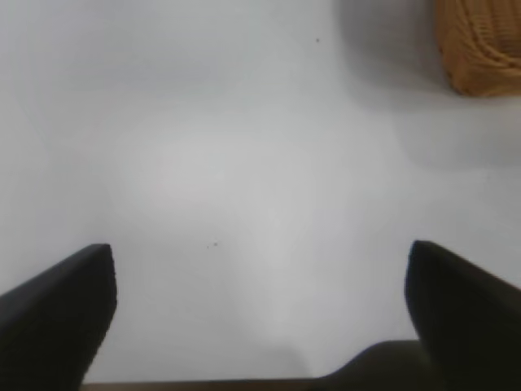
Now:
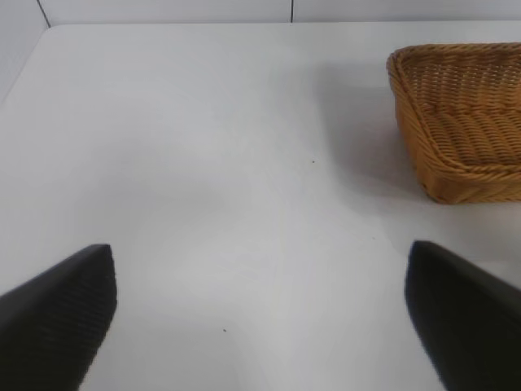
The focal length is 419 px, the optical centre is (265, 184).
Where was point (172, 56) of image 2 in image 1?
out of view
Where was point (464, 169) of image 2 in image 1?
[507, 63]
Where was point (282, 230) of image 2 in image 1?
[277, 128]
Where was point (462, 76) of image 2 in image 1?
out of view
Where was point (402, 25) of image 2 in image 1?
out of view
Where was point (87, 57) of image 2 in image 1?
out of view
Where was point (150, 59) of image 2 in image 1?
out of view
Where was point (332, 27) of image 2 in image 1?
out of view
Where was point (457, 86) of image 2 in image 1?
out of view
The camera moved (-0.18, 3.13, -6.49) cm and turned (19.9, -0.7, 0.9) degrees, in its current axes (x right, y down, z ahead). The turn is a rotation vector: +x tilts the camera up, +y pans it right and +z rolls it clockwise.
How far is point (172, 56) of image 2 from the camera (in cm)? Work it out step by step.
In image 1: out of view, so can't triangulate
Depth by eye ≈ 61.2 cm
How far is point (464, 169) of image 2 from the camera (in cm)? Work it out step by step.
In image 1: (507, 63)
Lens distortion: small
Without the rotation = (507, 63) rotated by (-19.9, 0.7, -0.9) degrees = (504, 208)
Disparity in x = 504 − 464 = 40 px
Pixels from centre = 504 − 265 = 239 px
Depth = (focal length × move right − pixels from centre × move ahead) / disparity = (419 × (-0.18) − 239 × (-6.49)) / 40 = (-75.42 − (-1551.11)) / 40 = 1475.69 / 40 = 36.9 cm
